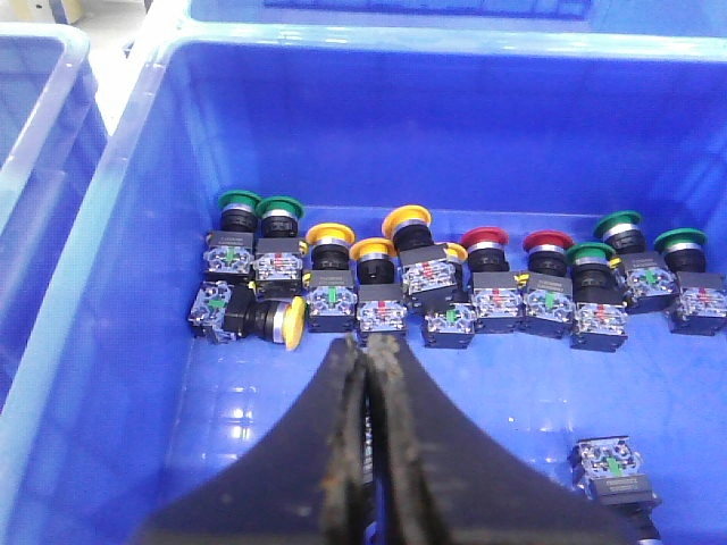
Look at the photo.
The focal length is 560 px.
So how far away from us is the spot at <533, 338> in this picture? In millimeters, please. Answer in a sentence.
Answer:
Its depth is about 420mm.
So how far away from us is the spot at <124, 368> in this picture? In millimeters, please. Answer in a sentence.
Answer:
Its depth is about 288mm.
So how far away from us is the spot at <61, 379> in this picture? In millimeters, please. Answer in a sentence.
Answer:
Its depth is about 230mm.
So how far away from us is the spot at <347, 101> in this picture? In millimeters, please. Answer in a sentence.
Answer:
Its depth is about 392mm.
